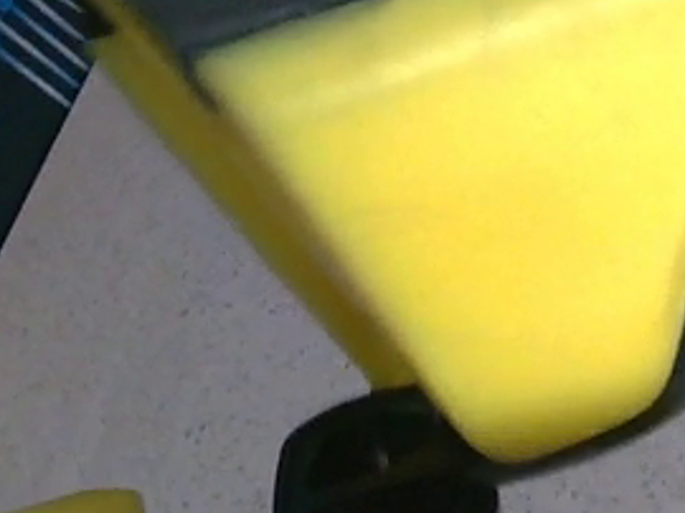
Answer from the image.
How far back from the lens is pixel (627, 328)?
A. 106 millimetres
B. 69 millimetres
B.
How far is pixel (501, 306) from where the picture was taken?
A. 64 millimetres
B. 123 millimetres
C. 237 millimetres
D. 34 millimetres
A.
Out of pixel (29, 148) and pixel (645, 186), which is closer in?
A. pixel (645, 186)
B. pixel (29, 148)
A.
